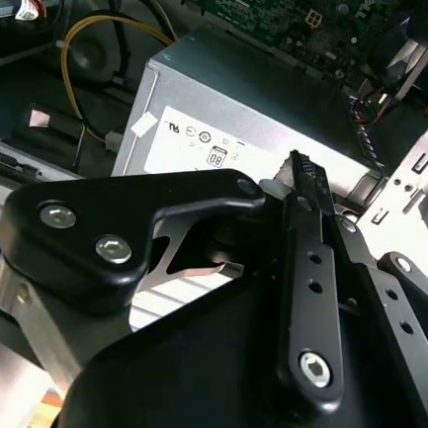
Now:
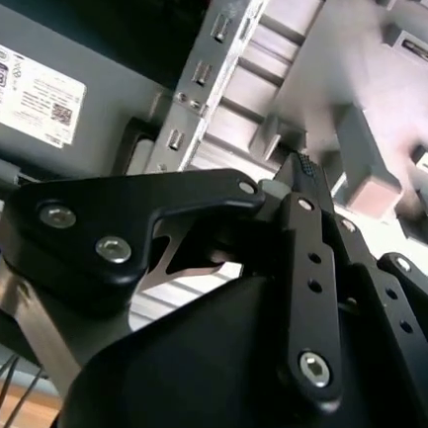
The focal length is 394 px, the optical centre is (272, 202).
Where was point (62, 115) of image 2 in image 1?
hidden
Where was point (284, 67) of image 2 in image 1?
hidden
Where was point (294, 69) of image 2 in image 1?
hidden
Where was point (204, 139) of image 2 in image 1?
hidden
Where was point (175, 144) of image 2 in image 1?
[378, 220]
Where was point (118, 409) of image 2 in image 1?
on the gripper
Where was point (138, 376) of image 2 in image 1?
on the gripper
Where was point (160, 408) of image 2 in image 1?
on the gripper
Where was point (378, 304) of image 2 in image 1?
on the gripper
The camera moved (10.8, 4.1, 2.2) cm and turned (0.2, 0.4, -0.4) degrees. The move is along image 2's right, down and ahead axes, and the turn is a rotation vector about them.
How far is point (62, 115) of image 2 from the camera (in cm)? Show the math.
In image 1: hidden, so can't triangulate
Depth by eye ≈ 20.8 cm
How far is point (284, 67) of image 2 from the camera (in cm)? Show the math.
In image 1: hidden, so can't triangulate
Depth by eye ≈ 34.1 cm
